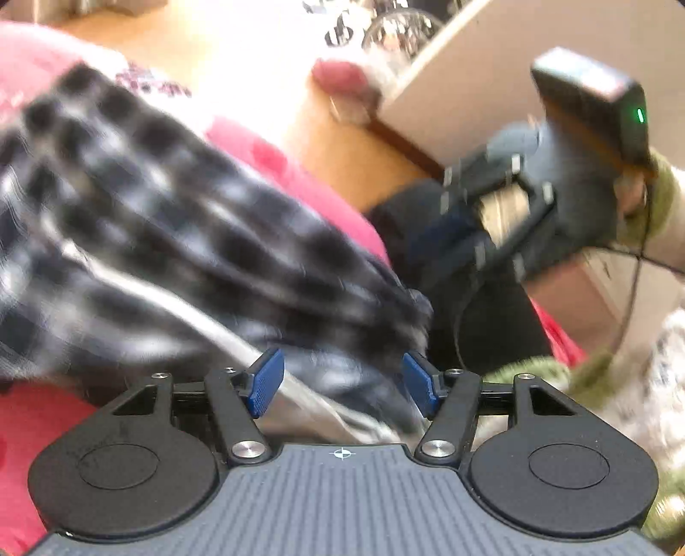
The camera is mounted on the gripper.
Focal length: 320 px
<question>What depth would a depth sensor at the camera report for the surface at (533, 358)?
[1] 32.0 cm
[2] 9.6 cm
[3] 5.2 cm
[4] 17.5 cm</question>
<answer>[1]</answer>
<question>What's the depth to the surface at (223, 295)?
[1] 35.7 cm
[2] 23.1 cm</question>
<answer>[2]</answer>
<question>Looking at this photo, is the surface at (482, 73) or the surface at (435, 102) farther from where the picture was taken?
[1] the surface at (482, 73)
[2] the surface at (435, 102)</question>
<answer>[2]</answer>
<question>What distance is the surface at (218, 241) from the camera at?
[1] 23.7 cm
[2] 5.3 cm
[3] 2.5 cm
[4] 11.2 cm</question>
<answer>[1]</answer>
<question>Determine the distance from the surface at (223, 295) to the surface at (482, 73).
[1] 267.0 cm
[2] 121.6 cm</question>
<answer>[2]</answer>
<question>Work out how far the surface at (365, 113) is from the camera's viewpoint.
[1] 129.0 cm
[2] 27.0 cm
[3] 282.0 cm
[4] 59.0 cm</question>
<answer>[1]</answer>
<question>Give me the range from the camera to the surface at (466, 89).
[1] 266.3 cm
[2] 62.6 cm
[3] 164.3 cm
[4] 101.4 cm</question>
<answer>[4]</answer>
